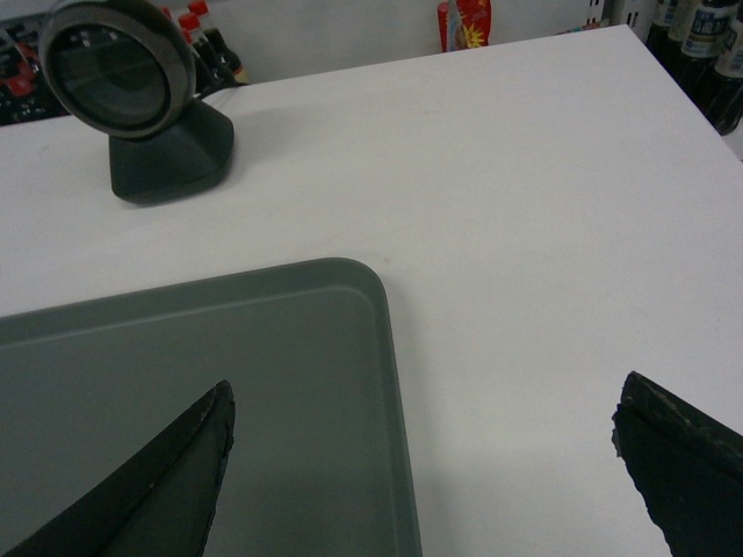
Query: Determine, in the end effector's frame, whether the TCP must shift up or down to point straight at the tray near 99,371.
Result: Down
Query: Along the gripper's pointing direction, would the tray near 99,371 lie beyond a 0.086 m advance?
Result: Yes
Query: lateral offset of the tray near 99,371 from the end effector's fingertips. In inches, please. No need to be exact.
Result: Left: 7 in
